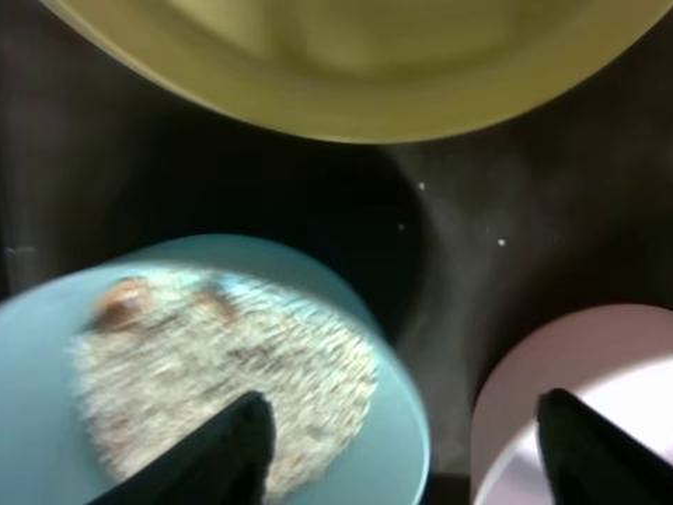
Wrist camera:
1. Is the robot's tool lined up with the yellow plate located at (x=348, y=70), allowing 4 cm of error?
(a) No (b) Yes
a
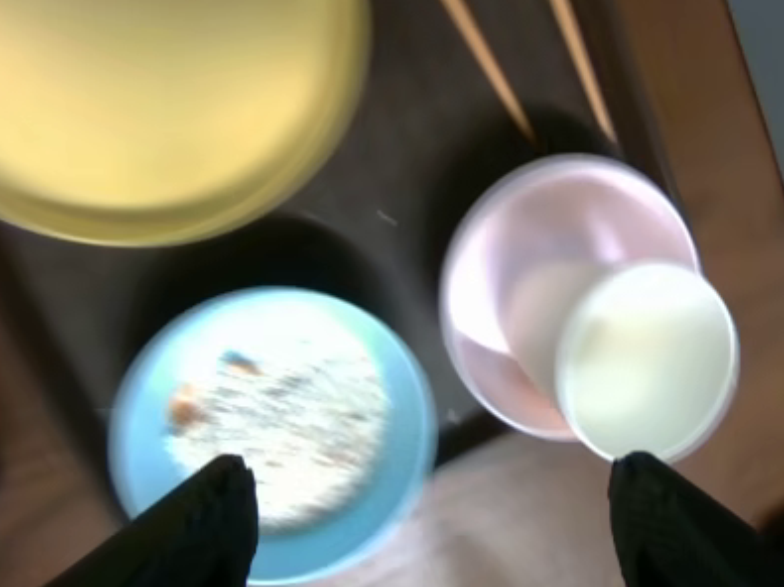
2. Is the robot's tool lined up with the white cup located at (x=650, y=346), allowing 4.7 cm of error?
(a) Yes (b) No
b
